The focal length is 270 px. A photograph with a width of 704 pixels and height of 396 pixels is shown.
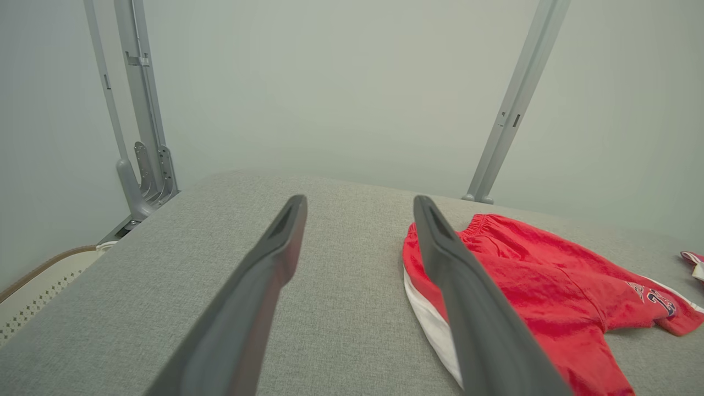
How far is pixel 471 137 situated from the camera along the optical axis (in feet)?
2.496

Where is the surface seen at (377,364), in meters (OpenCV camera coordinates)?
(0.024, 0.156, 0.234)

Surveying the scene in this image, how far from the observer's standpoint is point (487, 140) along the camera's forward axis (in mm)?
762

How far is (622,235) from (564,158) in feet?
1.108

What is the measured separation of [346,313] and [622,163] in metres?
0.965

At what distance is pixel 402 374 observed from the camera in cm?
22.9

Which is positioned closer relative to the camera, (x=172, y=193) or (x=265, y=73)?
(x=265, y=73)

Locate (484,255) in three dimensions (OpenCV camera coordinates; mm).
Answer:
(153, 77, 303)

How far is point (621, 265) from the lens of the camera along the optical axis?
39.7 centimetres

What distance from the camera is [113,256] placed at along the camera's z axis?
31.3cm

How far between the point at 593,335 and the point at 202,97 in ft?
3.083

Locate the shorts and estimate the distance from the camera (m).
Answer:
(523,286), 0.285 m

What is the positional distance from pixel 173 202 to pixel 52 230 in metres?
0.365

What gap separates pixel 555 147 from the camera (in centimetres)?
75.8

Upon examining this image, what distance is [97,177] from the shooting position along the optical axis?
0.636m

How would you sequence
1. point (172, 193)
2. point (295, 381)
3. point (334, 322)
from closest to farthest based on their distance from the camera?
point (295, 381) < point (334, 322) < point (172, 193)

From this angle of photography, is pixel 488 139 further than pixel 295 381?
Yes

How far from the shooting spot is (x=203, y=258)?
0.313 m
